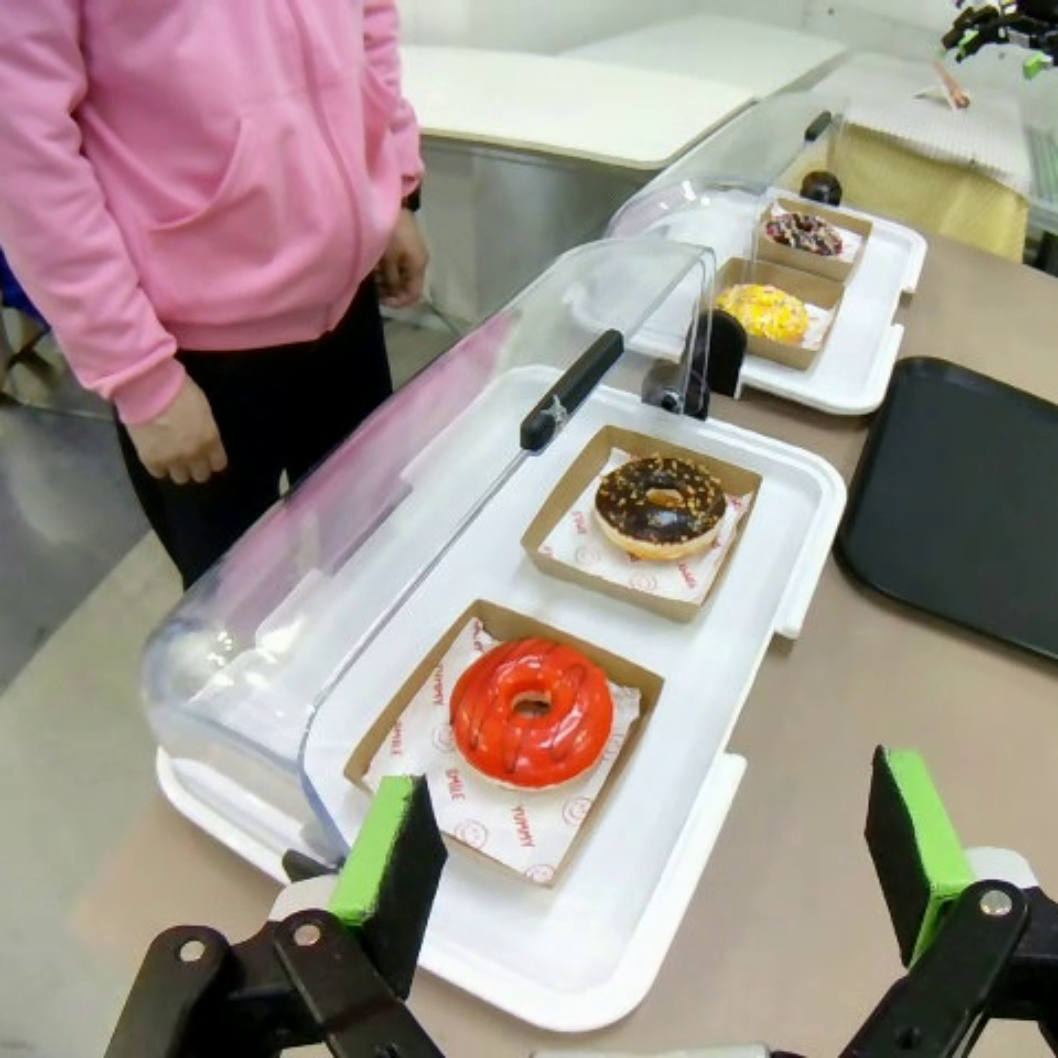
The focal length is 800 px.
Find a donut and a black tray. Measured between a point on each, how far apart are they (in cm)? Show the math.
Donut: pixel (530, 706), depth ≈ 45.4 cm
Black tray: pixel (990, 519), depth ≈ 61.6 cm
Offset in the image plane ≈ 38.9 cm
Depth offset = 61.6 − 45.4 = 16.2 cm
Distance = √(offset in the image plane² + depth offset²) = √(38.9² + 16.2²) = 42.1 cm
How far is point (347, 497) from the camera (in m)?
0.350
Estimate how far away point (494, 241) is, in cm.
236.6
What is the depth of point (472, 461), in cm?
34.3
